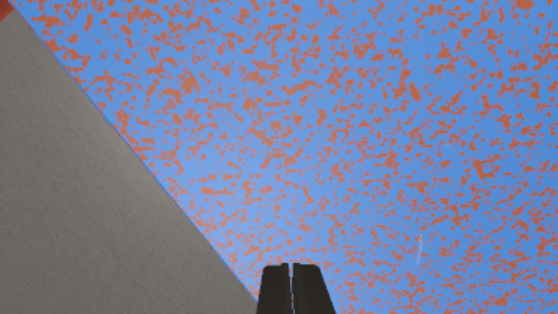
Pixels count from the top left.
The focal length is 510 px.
distance from the surface at (423, 0) to the surface at (56, 311) is roughly 1.573 m
distance from the surface at (318, 141) to the surface at (527, 60) is roughly 0.054 m
distance from the surface at (349, 128) to the surface at (354, 295) is roughly 0.070 m
The camera sees the surface at (527, 60) at a depth of 0.122 m.
